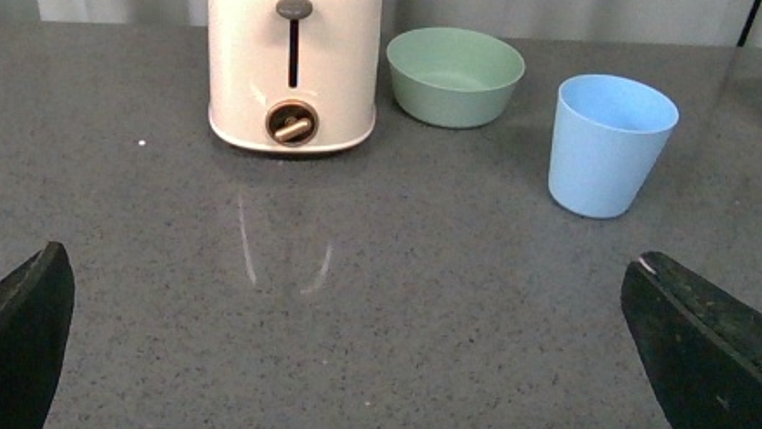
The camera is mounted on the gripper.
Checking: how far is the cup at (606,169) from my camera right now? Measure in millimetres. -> Roughly 473 millimetres
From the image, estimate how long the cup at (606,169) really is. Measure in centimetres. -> Roughly 10.4 centimetres
